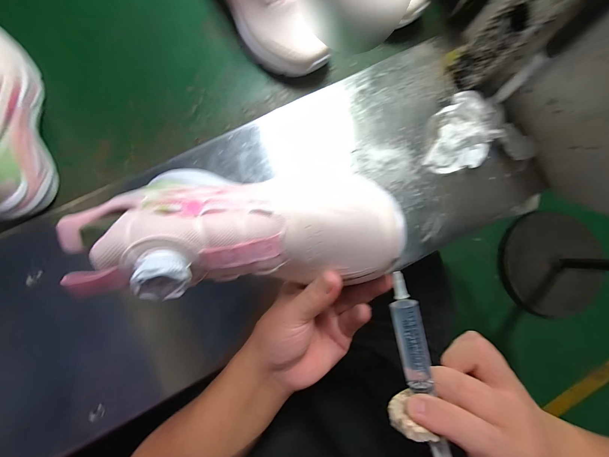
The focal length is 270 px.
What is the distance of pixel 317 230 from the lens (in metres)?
0.177

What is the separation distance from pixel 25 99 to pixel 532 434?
55.8cm

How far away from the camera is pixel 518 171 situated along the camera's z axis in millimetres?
337

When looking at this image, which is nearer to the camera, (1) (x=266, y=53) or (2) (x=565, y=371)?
(1) (x=266, y=53)

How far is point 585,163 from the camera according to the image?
295mm

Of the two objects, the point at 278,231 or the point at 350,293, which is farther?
the point at 350,293

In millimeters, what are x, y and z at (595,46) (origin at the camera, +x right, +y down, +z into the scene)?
(257, -161, 243)

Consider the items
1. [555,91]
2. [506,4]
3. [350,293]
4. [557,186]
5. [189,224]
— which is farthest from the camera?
[557,186]

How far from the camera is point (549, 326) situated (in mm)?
1007

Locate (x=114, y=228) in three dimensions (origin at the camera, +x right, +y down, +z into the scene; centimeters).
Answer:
(-10.2, 0.0, 14.8)

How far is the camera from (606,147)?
274 mm

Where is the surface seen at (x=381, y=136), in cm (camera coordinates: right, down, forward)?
(9.3, -11.2, 33.5)

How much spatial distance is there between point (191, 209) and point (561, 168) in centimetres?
39.9

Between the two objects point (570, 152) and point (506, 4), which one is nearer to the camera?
point (506, 4)

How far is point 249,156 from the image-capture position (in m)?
0.321

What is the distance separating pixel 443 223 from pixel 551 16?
8.00 inches

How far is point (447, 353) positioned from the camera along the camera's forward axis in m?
0.204

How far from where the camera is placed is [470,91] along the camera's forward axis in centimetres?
33.1

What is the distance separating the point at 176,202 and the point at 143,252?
0.043 metres

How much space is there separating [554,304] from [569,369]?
23.7cm

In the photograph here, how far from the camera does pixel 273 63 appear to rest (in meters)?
0.343

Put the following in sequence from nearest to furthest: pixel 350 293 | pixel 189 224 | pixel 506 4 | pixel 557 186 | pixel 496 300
1. pixel 189 224
2. pixel 350 293
3. pixel 506 4
4. pixel 557 186
5. pixel 496 300

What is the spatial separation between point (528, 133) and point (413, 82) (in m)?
0.150
